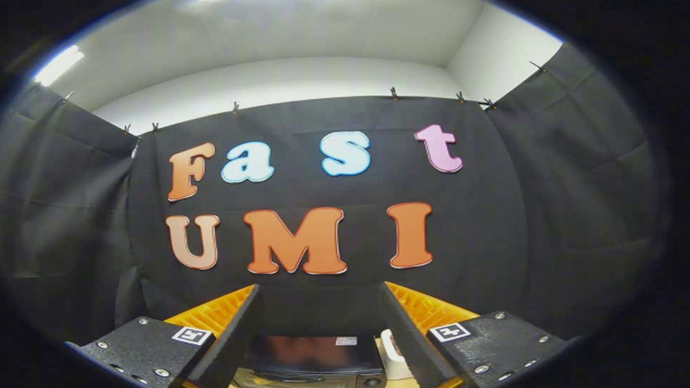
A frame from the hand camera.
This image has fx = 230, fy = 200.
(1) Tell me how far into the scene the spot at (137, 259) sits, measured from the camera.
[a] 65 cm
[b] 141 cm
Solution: a
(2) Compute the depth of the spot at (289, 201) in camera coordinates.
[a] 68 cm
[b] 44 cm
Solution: a
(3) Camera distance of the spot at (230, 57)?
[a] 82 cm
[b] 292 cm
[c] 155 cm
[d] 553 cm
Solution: c
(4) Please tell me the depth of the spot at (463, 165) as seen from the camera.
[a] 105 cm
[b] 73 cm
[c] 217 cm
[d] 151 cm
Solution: b
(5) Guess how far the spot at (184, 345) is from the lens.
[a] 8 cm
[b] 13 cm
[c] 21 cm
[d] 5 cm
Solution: d
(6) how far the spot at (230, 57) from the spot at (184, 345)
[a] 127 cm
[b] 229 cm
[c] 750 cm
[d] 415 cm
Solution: b
